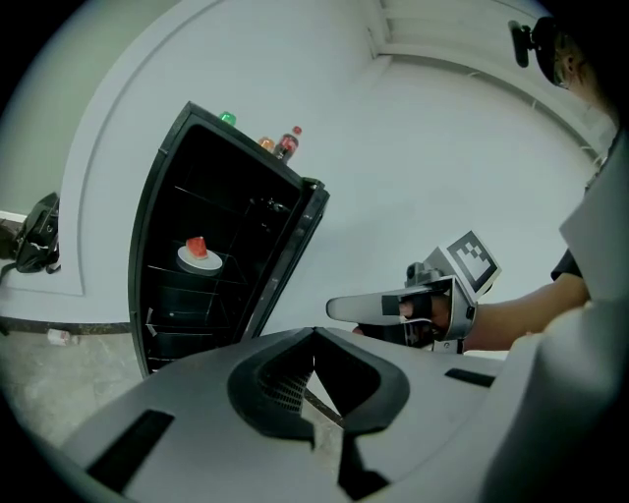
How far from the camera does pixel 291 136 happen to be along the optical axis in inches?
15.65

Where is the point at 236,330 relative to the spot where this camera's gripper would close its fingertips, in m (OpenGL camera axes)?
(-0.307, -0.243, -0.382)

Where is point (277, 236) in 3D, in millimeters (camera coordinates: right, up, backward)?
(-114, 53, -448)

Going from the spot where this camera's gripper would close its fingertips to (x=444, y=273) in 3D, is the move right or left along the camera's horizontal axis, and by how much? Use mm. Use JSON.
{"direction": "right", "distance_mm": 129}

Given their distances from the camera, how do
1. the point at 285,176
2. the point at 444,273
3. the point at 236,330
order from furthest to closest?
the point at 236,330 > the point at 285,176 > the point at 444,273

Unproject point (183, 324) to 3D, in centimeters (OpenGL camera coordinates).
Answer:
(-63.6, -34.7, -53.8)

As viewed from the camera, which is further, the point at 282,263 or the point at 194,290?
the point at 194,290

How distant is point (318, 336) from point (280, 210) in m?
0.41

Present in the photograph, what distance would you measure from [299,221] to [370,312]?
1.084 ft

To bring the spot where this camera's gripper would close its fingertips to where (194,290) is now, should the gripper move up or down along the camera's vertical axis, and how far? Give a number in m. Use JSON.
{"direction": "down", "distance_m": 0.127}

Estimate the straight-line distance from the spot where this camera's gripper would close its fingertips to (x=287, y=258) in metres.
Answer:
0.34

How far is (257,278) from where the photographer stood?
464 mm

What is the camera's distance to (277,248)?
440 mm

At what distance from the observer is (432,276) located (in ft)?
0.43

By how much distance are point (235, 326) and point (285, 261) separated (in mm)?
346

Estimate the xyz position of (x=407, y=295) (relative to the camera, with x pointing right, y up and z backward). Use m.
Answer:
(0.092, -0.042, -0.130)

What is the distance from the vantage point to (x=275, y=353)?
2.60 inches

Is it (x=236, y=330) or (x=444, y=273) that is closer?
(x=444, y=273)

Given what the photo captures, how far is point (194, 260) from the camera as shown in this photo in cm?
40.8

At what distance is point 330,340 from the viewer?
0.08 metres

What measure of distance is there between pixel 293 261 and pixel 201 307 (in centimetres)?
64.7

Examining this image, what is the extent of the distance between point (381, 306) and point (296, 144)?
0.51 metres

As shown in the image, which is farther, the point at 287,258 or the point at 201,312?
the point at 201,312

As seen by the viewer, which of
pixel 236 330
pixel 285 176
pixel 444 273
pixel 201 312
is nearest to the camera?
pixel 444 273

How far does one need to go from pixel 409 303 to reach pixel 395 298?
2.3 centimetres

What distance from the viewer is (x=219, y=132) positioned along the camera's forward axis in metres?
0.23

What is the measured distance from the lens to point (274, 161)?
32.9 centimetres
